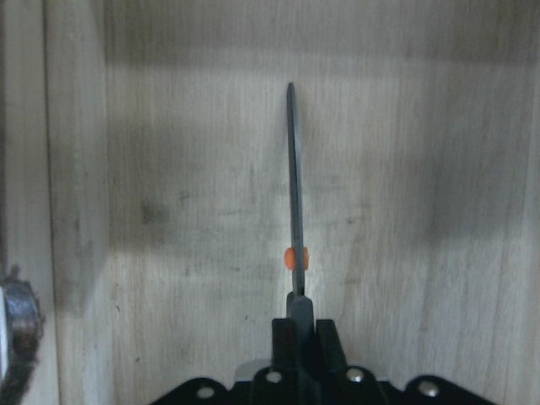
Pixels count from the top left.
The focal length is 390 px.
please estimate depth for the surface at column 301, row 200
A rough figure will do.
That's 18 centimetres.
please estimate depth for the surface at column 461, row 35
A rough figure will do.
That's 19 centimetres.
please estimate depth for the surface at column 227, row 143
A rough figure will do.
That's 18 centimetres.
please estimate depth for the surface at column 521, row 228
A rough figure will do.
That's 21 centimetres.
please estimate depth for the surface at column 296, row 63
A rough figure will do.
That's 18 centimetres.
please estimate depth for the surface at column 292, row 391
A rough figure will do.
That's 10 centimetres.
